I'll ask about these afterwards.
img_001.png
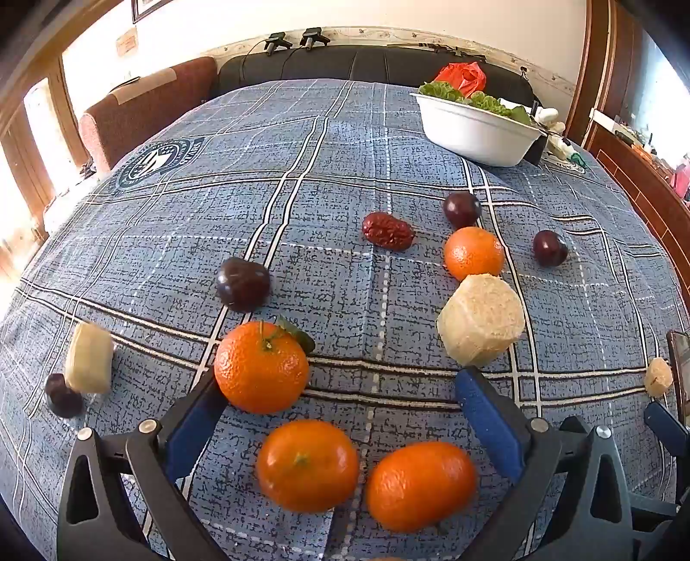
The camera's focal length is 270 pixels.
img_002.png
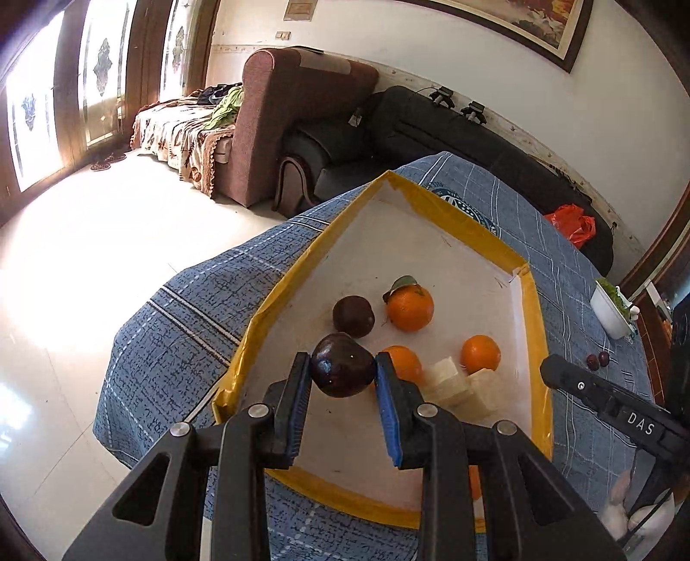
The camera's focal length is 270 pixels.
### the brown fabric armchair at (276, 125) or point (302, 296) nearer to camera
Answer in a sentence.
Point (302, 296) is closest.

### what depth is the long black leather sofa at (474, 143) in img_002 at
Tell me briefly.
119.0 cm from the camera.

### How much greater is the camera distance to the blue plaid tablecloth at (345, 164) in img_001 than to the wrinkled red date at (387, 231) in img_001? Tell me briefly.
Approximately 7.1 cm.

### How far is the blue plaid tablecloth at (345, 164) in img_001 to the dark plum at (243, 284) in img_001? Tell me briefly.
approx 15.3 cm

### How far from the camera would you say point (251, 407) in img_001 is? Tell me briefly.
Close to 8.5 cm.

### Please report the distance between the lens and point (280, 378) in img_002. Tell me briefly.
Roughly 14.6 cm from the viewpoint.

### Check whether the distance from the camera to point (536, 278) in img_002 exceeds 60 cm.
No.

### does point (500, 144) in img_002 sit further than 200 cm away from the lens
No.

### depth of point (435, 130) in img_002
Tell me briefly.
Estimated at 124.1 cm.

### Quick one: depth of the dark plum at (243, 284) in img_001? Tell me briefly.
12.4 cm.

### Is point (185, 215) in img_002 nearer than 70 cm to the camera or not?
No.

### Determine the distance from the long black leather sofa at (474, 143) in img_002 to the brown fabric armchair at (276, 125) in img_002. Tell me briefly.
About 106.6 cm apart.

